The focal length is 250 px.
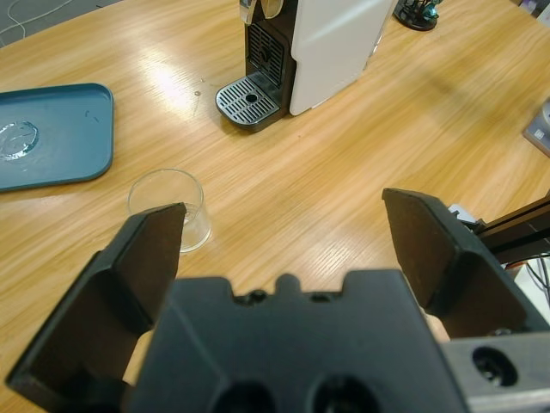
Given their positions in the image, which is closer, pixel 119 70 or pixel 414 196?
pixel 414 196

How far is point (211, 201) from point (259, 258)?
0.10 m

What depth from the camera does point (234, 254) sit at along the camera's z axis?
33.0cm

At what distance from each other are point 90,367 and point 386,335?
0.07 meters

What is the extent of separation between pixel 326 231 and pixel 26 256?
37.2 cm

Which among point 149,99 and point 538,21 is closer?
point 149,99

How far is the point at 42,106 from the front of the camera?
0.37 metres

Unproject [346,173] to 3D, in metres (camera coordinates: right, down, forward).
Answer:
(0.103, -0.077, 0.397)

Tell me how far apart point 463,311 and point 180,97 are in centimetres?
46.0

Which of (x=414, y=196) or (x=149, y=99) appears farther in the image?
(x=149, y=99)

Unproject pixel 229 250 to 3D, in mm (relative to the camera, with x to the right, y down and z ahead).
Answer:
(-66, 36, 330)

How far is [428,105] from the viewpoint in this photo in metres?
0.48

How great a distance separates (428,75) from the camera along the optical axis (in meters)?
0.51

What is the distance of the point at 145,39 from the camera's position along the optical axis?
44.9 centimetres

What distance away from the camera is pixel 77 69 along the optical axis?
1.331 ft

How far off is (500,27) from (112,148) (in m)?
0.94

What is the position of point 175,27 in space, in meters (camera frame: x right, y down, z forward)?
(-0.195, -0.362, 0.468)

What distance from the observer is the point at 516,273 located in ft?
1.19

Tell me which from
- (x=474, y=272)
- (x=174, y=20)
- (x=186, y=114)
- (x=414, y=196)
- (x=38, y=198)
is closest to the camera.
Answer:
(x=474, y=272)

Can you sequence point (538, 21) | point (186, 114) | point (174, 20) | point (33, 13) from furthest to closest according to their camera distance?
point (33, 13)
point (538, 21)
point (174, 20)
point (186, 114)

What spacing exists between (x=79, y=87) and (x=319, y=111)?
0.38 m

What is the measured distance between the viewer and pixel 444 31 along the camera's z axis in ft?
1.90

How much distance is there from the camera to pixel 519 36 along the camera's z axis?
624 mm
